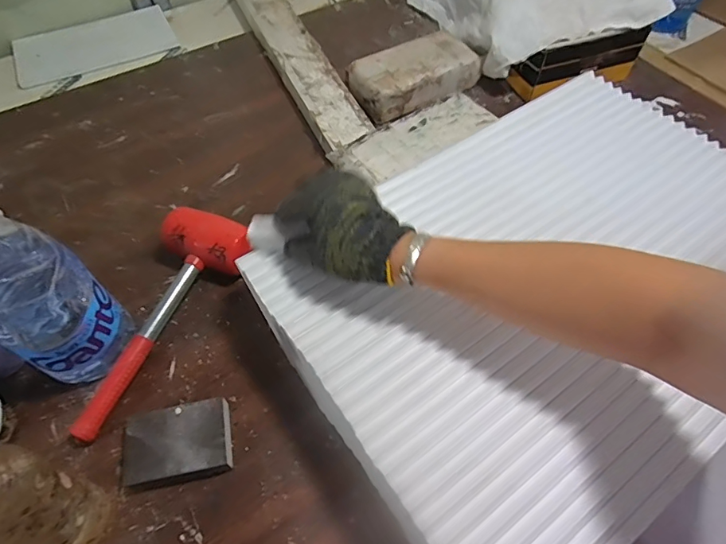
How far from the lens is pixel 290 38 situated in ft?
2.751

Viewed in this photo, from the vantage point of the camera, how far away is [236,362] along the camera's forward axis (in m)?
0.538

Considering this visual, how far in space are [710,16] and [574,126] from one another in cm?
60.7

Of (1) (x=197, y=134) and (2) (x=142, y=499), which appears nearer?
(2) (x=142, y=499)

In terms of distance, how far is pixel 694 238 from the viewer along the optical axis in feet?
2.048

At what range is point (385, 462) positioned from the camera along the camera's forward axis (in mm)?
372

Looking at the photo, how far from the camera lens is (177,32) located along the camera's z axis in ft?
3.120

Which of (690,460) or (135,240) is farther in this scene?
(135,240)

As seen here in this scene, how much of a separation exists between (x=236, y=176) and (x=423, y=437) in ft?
1.631

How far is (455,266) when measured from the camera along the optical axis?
14.70 inches

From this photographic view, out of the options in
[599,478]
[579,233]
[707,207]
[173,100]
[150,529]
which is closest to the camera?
[599,478]

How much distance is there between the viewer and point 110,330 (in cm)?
49.6

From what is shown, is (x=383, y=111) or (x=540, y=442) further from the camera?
(x=383, y=111)

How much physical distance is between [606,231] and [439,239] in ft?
1.385

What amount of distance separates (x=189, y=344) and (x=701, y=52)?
3.435ft

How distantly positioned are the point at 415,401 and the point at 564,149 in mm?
480

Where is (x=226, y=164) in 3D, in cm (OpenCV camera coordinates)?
(-21.5, -17.0, 71.8)

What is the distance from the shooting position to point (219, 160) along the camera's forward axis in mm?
721

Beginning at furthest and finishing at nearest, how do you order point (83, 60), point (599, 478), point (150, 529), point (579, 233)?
point (83, 60)
point (579, 233)
point (150, 529)
point (599, 478)

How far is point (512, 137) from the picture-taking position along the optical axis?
26.06 inches

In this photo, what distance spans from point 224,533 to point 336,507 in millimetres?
110

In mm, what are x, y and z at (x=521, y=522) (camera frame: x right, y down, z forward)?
(120, 190, 345)

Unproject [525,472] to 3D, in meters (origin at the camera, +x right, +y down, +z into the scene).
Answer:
(0.129, 0.160, 0.362)
